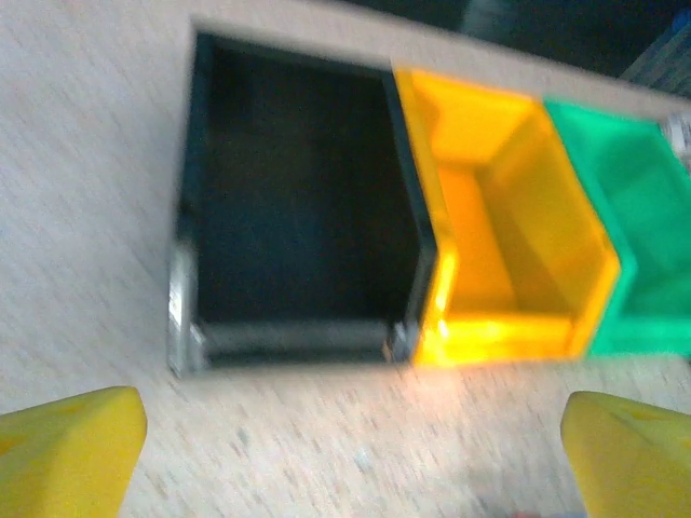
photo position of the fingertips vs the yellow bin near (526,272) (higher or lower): lower
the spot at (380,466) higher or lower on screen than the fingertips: lower
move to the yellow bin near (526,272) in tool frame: right by 0.124 m / down by 0.072 m / forward by 0.197 m
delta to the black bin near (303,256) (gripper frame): left by 0.031 m / down by 0.047 m / forward by 0.171 m
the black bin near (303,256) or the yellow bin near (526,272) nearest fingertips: the black bin
